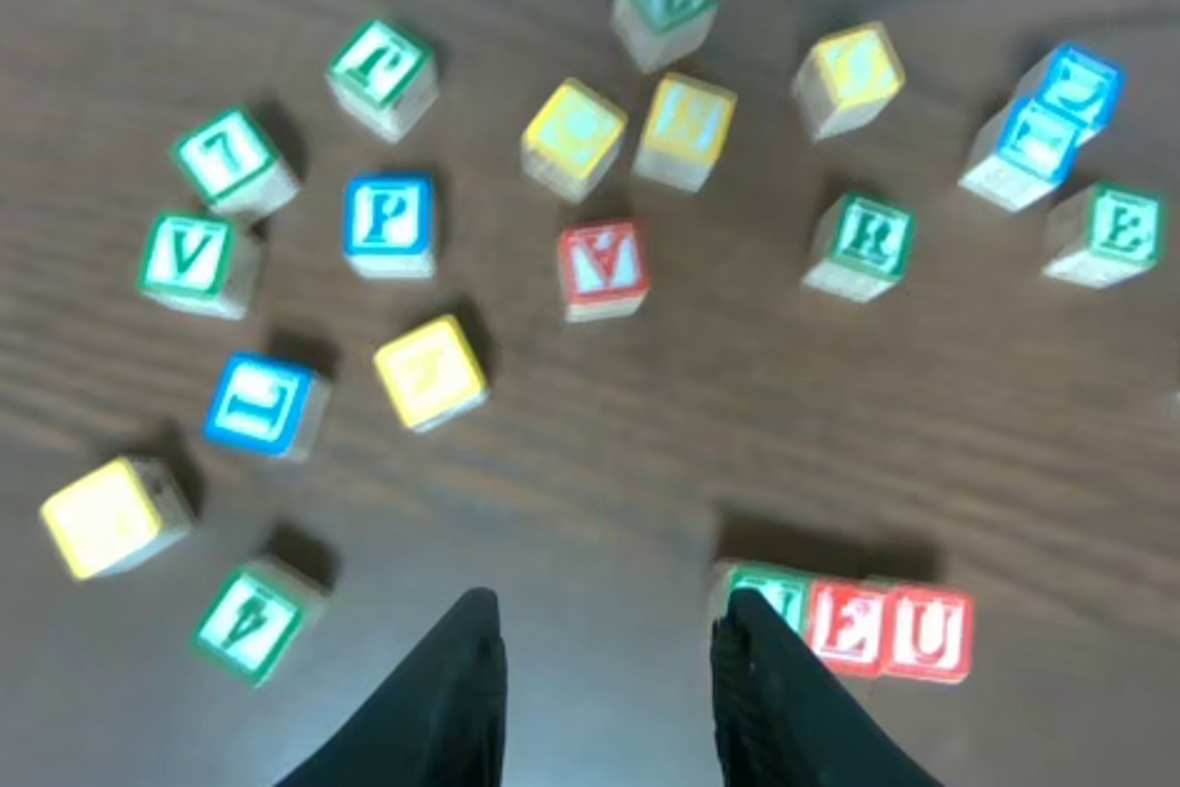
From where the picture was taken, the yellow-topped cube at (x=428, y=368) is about 29.3cm away.
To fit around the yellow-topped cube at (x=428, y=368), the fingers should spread 3.3cm.
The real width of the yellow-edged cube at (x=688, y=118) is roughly 3.0cm.
